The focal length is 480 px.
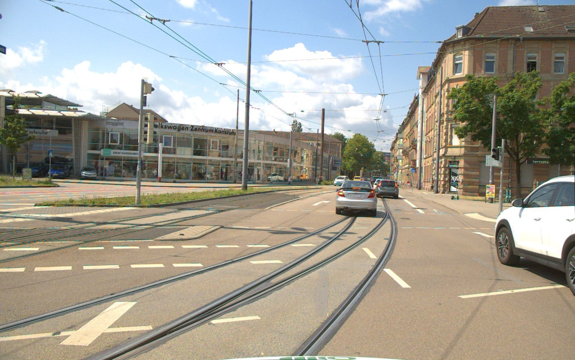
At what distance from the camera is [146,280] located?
6.76m

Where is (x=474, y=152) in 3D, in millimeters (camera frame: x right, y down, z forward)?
(18660, -2350, 49447)

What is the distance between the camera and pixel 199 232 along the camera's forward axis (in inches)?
445

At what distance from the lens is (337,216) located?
18.0 m

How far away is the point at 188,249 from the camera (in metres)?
9.37

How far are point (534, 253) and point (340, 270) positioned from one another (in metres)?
3.41

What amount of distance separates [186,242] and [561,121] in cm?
4199

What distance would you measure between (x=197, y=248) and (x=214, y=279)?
2702 mm

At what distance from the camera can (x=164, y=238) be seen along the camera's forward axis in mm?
10531

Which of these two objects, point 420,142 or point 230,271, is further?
point 420,142

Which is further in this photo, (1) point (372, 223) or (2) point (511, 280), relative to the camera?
(1) point (372, 223)

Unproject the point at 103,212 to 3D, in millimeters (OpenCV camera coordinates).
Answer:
(-6162, 1114, 15789)

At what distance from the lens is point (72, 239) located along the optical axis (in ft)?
33.4

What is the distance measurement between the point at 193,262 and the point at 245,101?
27976 millimetres

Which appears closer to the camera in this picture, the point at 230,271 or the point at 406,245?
the point at 230,271

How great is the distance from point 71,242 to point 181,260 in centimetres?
286

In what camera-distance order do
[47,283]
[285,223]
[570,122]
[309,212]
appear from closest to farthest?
[47,283]
[285,223]
[309,212]
[570,122]

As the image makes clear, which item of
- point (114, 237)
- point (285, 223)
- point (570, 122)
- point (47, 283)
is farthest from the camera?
point (570, 122)

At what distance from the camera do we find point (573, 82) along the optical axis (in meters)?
42.4

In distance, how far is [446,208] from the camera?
26219 millimetres

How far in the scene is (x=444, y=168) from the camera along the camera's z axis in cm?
5159

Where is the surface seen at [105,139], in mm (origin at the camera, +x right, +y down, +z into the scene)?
(-23497, -4487, 60866)

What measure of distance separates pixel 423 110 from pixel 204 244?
70.5 metres
